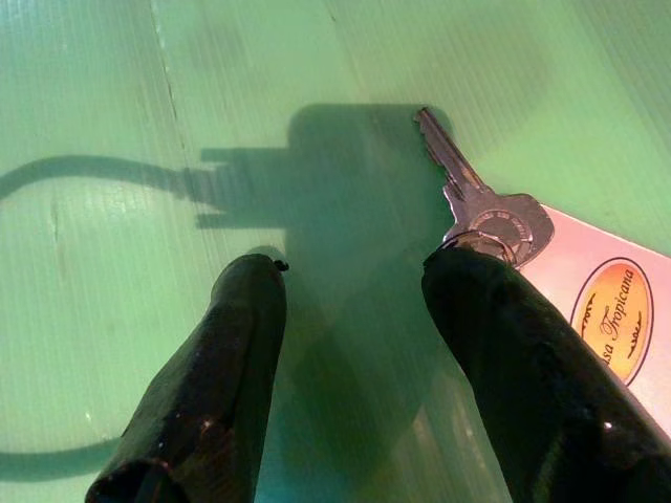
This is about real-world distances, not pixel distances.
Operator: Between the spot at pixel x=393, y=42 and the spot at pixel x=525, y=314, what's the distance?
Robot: 4 inches
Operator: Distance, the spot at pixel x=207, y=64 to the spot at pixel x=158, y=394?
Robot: 4 inches
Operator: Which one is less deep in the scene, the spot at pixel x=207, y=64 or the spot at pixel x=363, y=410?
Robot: the spot at pixel x=363, y=410
